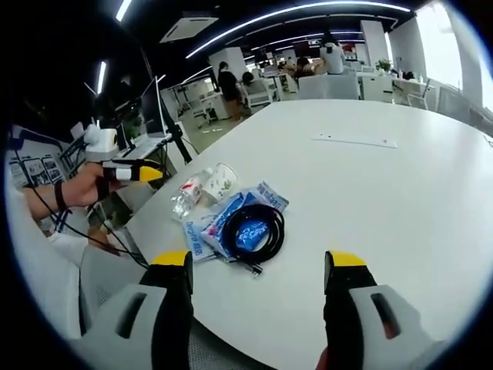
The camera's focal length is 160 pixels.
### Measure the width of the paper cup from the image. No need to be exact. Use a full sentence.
The paper cup has a width of 5 centimetres.

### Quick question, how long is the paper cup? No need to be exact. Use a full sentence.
The true length of the paper cup, not its pixel size, is 9 centimetres.

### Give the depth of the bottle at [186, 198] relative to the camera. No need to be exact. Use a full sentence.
Looking through the camera, the bottle at [186, 198] is about 38 centimetres away.

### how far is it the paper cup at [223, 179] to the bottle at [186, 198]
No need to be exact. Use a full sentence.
The paper cup at [223, 179] and the bottle at [186, 198] are 11 centimetres apart.

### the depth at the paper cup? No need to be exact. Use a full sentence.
The paper cup appears at a camera distance of 37 centimetres.

